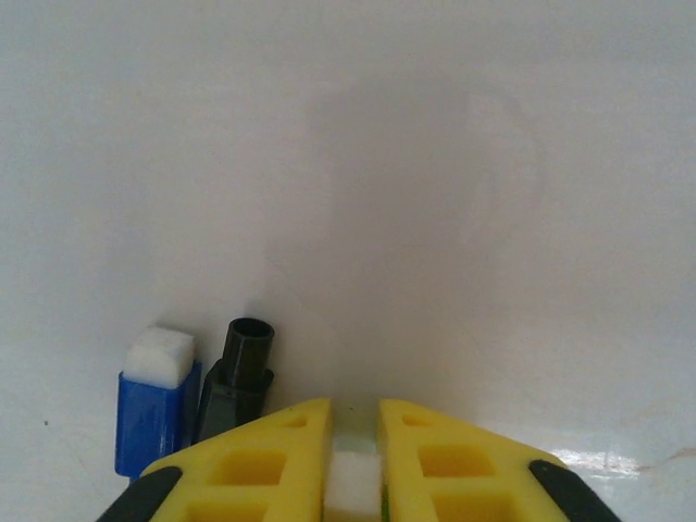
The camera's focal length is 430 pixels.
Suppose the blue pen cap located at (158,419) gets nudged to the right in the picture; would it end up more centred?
yes

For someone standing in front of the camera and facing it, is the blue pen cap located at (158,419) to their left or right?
right

